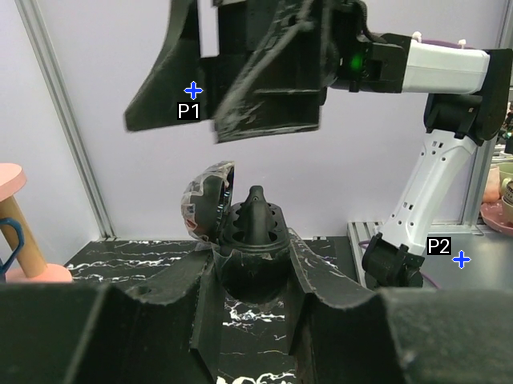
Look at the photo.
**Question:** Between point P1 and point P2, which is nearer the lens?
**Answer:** Point P1

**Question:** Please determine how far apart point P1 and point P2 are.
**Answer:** ~69.9 cm

